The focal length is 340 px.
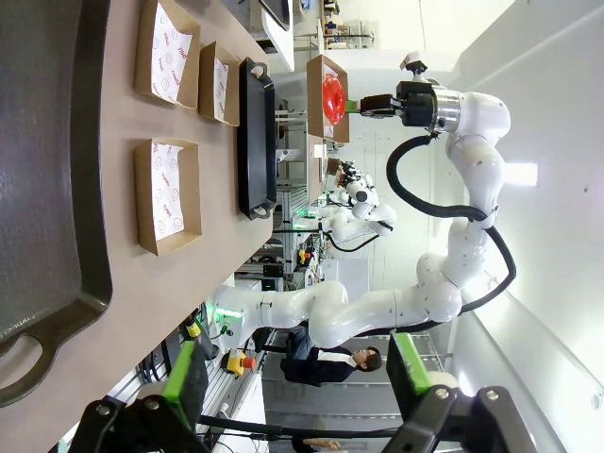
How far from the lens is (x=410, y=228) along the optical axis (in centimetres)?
466.1

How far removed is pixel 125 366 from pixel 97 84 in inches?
12.35

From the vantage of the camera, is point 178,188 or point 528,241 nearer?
point 178,188

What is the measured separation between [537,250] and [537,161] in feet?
2.454

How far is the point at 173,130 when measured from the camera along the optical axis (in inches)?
18.24

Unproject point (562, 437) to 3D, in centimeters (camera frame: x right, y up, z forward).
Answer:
(185.5, -146.9, 156.4)

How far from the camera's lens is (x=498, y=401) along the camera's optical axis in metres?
0.083

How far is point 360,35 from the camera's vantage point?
13.131ft

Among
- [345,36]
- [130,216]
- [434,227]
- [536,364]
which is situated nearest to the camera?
[130,216]

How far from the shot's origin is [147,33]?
340 millimetres

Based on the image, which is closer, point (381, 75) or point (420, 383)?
point (420, 383)

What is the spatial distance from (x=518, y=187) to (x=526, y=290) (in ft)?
3.080

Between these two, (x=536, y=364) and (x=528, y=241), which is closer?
(x=536, y=364)

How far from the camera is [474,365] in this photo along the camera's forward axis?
3365 millimetres

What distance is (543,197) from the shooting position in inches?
90.61

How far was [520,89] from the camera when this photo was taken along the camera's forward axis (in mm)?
2500

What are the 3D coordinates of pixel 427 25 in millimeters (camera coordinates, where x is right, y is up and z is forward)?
(1686, 2745, 3780)

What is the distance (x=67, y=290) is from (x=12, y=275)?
0.070m

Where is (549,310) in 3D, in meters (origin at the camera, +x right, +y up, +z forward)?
(1.926, -0.615, 2.111)

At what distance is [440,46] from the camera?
3830mm

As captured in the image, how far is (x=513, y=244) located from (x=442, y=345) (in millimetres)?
2140

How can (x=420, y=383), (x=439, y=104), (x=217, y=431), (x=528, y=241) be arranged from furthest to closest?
1. (x=528, y=241)
2. (x=217, y=431)
3. (x=439, y=104)
4. (x=420, y=383)

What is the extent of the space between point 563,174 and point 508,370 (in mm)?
1838
